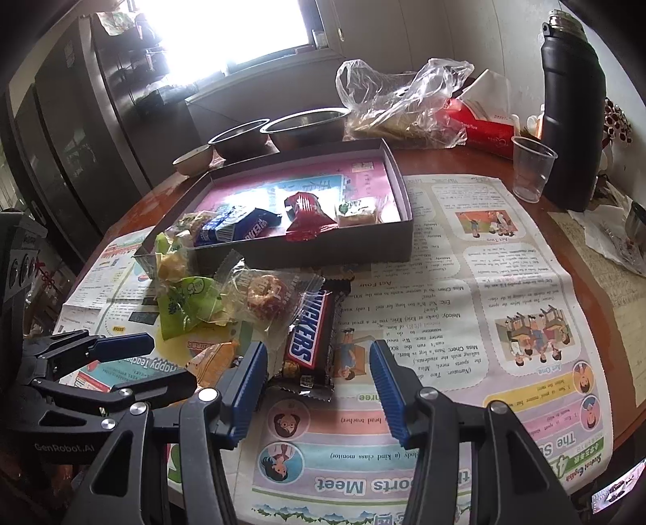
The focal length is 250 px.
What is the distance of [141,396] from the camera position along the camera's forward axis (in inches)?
3.57

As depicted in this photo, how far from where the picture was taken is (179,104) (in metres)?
0.923

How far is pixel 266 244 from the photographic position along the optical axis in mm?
195

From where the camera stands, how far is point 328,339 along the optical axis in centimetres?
15.0

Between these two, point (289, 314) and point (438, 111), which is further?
point (438, 111)

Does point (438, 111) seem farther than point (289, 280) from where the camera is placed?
Yes

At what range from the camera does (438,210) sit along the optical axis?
0.233 metres

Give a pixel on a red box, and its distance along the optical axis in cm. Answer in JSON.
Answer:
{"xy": [485, 129], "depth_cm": 30.0}

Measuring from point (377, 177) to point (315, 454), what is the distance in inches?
11.65

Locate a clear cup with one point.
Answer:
(533, 166)

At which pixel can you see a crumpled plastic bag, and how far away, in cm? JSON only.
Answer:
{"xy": [404, 97], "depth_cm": 26.3}

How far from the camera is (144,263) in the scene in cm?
23.3

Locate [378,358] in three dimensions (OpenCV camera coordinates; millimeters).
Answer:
(26, 34, 105)

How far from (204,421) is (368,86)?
1.645 feet

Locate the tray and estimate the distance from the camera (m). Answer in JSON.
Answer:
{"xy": [331, 246], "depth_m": 0.194}

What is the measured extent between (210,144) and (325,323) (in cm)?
56.4

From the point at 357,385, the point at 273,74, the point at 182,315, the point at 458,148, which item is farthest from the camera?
the point at 273,74

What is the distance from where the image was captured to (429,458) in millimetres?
48

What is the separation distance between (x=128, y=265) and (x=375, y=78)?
0.524 m

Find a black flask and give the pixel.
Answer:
(573,109)

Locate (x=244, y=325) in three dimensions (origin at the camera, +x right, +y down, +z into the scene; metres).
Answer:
(-0.059, 0.033, 0.186)

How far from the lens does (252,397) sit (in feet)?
0.289
